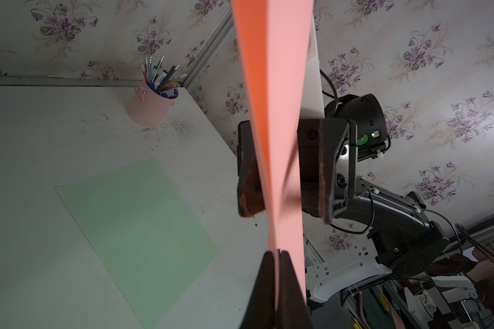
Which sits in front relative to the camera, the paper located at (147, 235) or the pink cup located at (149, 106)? The paper
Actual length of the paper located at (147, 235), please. Roughly 293 millimeters
